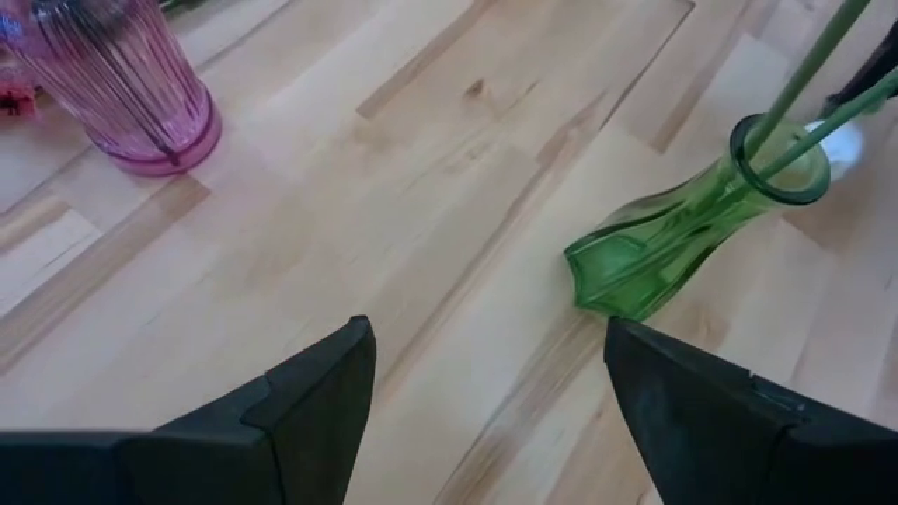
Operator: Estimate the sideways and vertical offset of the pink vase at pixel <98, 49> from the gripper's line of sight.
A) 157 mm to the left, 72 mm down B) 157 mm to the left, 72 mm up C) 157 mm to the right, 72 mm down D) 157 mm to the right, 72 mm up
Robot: B
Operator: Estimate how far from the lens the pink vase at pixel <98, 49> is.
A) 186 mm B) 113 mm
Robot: A
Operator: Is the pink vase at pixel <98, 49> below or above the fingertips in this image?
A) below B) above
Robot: B
